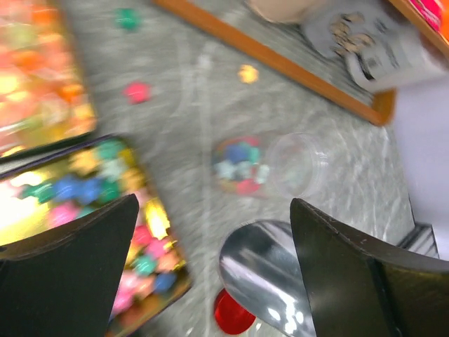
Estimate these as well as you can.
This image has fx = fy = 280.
[request] Sideways distance, fingertips to the gold-lined tin tray at <58, 189>? Roughly is fine.
[reply] 147 millimetres to the left, approximately.
[request] teleop check: sideways distance from claw to the red round lid? Roughly is fine.
[reply] About 19 millimetres to the right, I think.
[request] How far forward until the jaws are level with the gold-lined tin tray at <58, 189>? Roughly is fine.
[reply] Something like 63 millimetres.
